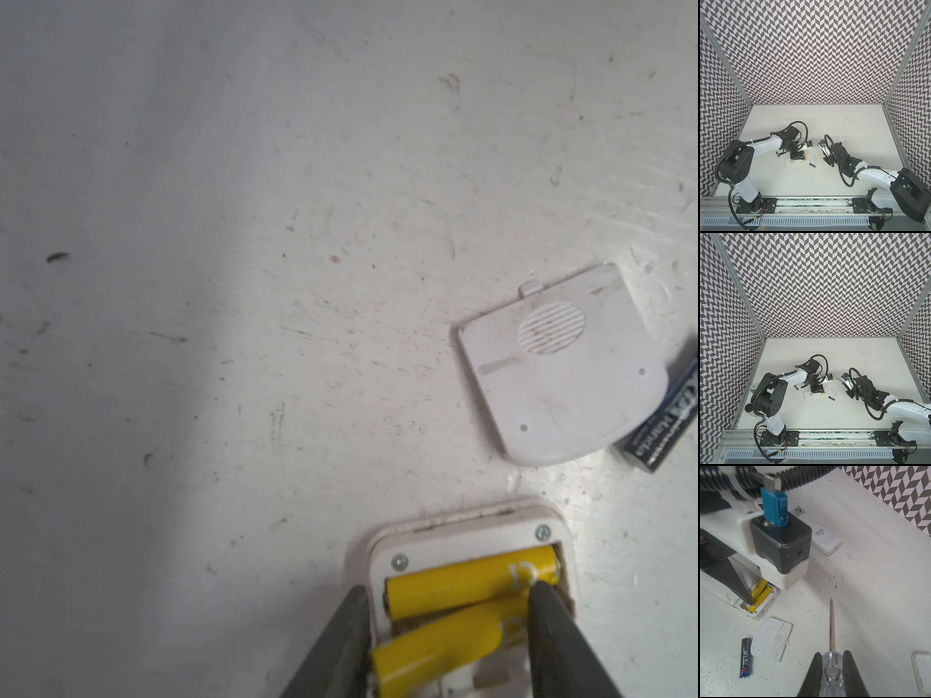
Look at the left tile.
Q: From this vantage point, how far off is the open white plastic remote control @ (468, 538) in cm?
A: about 8.6 centimeters
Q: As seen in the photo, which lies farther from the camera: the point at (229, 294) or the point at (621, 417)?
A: the point at (229, 294)
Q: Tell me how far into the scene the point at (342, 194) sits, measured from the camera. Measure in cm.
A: about 10.7 centimeters
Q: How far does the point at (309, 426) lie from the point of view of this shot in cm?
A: about 10.5 centimeters
